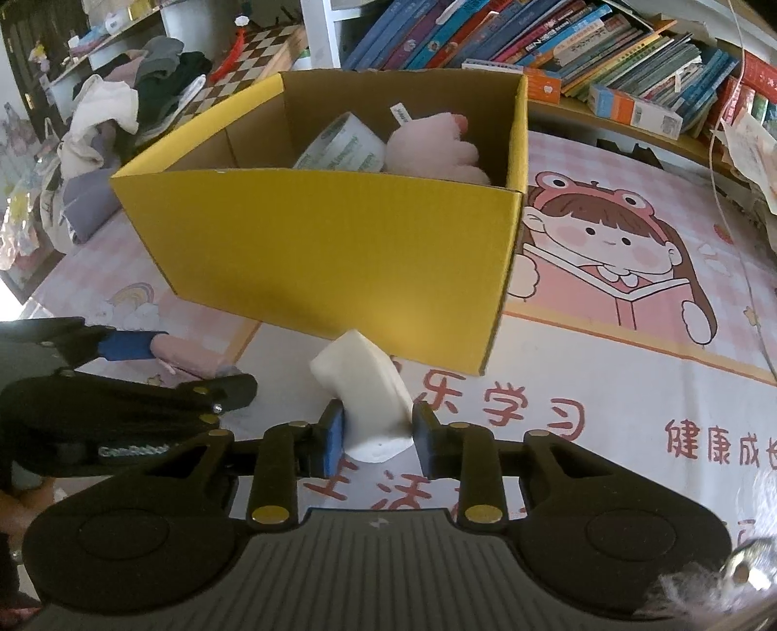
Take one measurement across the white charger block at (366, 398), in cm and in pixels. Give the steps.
Actual span ≈ 5.6 cm
Edge pixels: (341, 336), (391, 458)
Span in the image = √((391 - 341)² + (458 - 336)²) = 132 px
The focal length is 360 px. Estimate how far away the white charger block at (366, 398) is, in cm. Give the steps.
Distance = focal length · actual span / span in the image = 360 · 5.6 / 132 = 15.3 cm
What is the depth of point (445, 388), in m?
0.197
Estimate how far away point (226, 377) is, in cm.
16.7
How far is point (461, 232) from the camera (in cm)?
12.7
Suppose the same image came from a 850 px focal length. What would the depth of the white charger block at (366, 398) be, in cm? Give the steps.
Distance = focal length · actual span / span in the image = 850 · 5.6 / 132 = 36.1 cm
